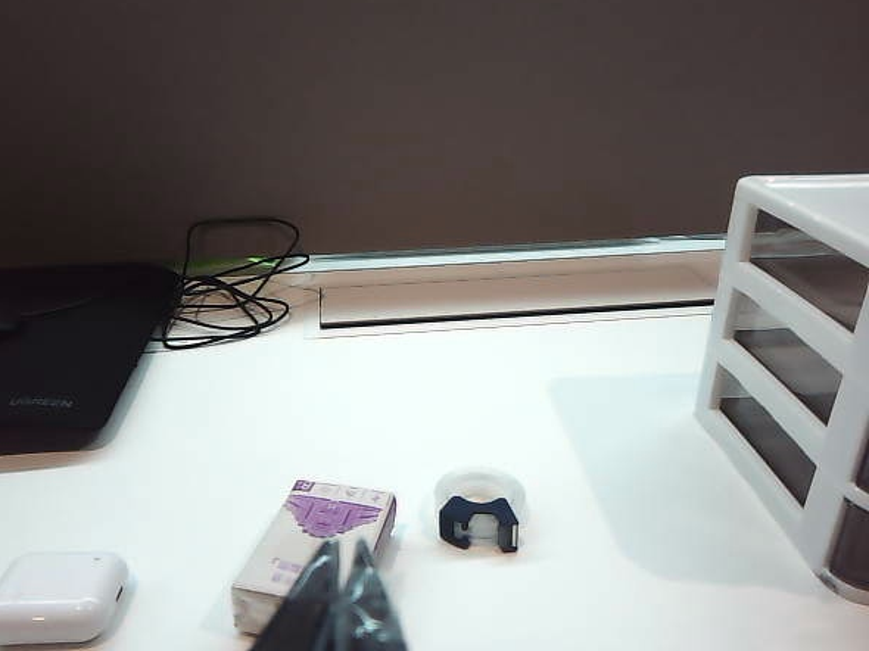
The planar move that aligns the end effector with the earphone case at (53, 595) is 14.1 centimetres left and 16.5 centimetres down.
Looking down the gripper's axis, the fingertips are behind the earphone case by 11.9 centimetres.
